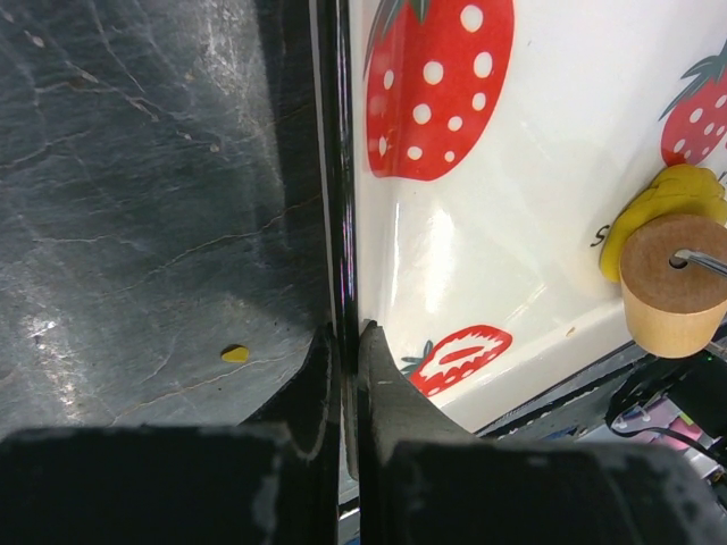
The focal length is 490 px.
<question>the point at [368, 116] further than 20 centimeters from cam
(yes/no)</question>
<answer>no</answer>
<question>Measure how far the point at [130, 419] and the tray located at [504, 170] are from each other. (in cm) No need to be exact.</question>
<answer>13 centimeters</answer>
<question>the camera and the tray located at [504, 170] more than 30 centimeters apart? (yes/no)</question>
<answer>no</answer>
